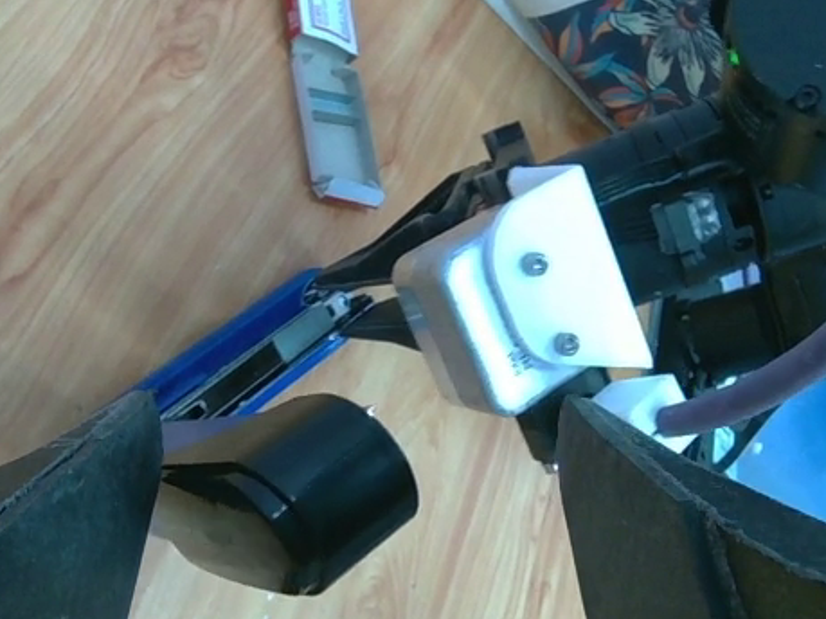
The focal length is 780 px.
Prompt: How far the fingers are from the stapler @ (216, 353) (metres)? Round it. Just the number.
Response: 0.15

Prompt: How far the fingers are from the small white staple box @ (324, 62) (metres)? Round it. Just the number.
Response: 0.28

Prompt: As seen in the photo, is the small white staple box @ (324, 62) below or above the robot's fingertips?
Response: above

